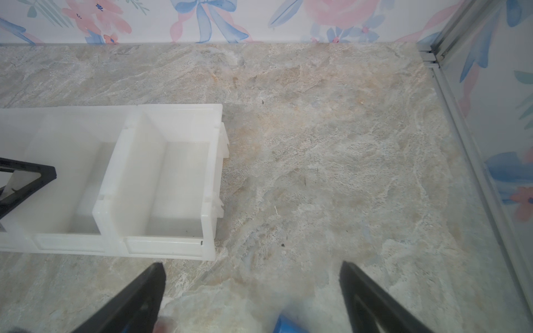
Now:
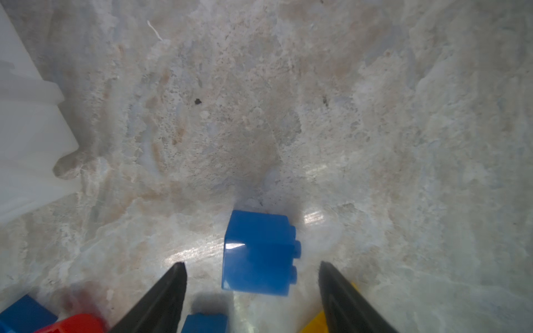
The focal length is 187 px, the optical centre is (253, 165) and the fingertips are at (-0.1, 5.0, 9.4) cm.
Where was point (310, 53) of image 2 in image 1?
[338, 249]
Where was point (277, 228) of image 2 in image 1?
out of view
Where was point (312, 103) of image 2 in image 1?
[336, 272]
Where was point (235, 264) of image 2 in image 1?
out of view
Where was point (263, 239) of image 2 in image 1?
out of view
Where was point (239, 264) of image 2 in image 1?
out of view
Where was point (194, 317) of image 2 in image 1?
out of view
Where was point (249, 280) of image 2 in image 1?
out of view
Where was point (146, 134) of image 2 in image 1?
[253, 248]
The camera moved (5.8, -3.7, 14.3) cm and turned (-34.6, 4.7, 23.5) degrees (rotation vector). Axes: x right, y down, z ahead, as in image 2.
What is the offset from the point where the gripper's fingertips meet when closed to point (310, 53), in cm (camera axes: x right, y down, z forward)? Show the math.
In image 1: (338, 249)
Lens distortion: small, but non-square pixels can throw off triangulation
Depth ≈ 10.9 cm
Right of the camera ≈ 3.3 cm
Down from the camera ≈ -6.1 cm
From the fingertips = (right, down, depth) - fingertips = (3.3, -6.1, 10.9) - (-0.1, 5.0, 9.4) = (3.4, -11.1, 1.5) cm
Would closing now pinch that exact spot? no
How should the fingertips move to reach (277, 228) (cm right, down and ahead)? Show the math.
In image 1: out of view, so can't triangulate
Depth ≈ 11.3 cm
Right of the camera ≈ 1.4 cm
Down from the camera ≈ 3.5 cm
From the fingertips = (right, down, depth) - fingertips = (1.4, 3.5, 11.3) - (-0.1, 5.0, 9.4) = (1.5, -1.5, 1.9) cm
Would closing now pinch that exact spot? no
